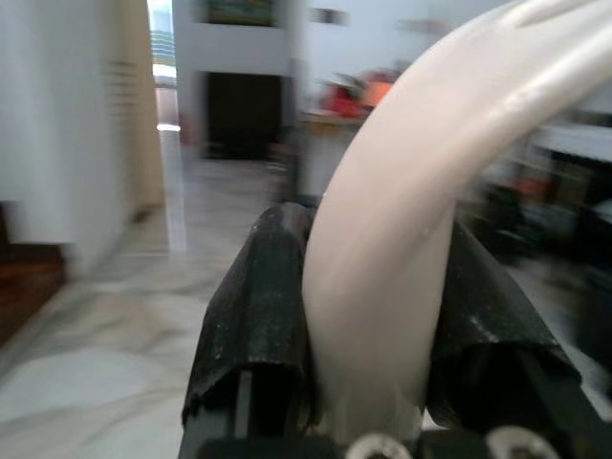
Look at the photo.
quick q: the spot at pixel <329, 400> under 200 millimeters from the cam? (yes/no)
yes
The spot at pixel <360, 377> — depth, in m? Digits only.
0.059
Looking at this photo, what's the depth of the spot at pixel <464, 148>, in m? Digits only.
0.057
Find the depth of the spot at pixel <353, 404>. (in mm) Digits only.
61
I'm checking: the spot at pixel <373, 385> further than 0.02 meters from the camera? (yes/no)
yes
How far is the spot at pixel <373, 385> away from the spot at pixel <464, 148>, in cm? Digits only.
3.8
